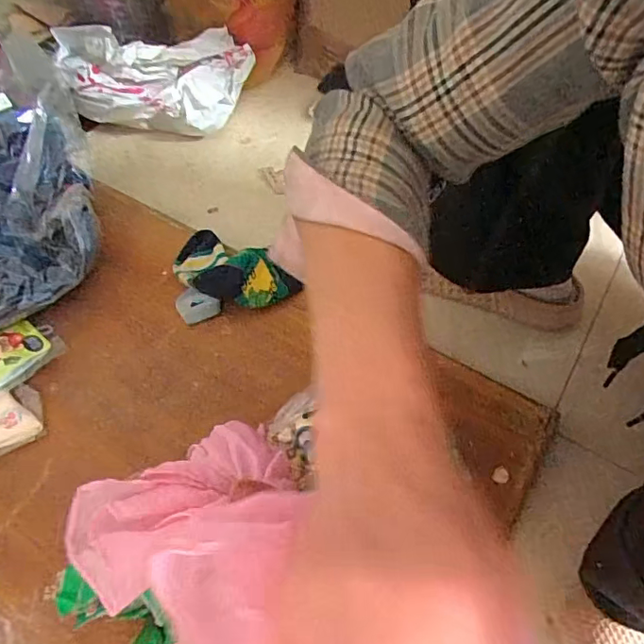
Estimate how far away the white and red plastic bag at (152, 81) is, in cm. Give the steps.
Edges: (55, 61), (253, 66)
Physical size ≈ 30.1 cm
Apparent size = sqrt((253 - 55)^2 + (66 - 61)^2) = 198 px
Focal length ≈ 530 px
Distance = focal length * physical size / apparent size = 530 * 30.1 / 198 = 80.6 cm
